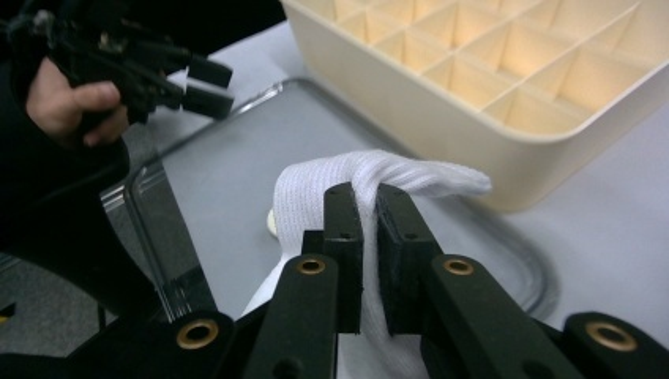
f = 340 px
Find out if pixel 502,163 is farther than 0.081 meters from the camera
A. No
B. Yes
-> B. Yes
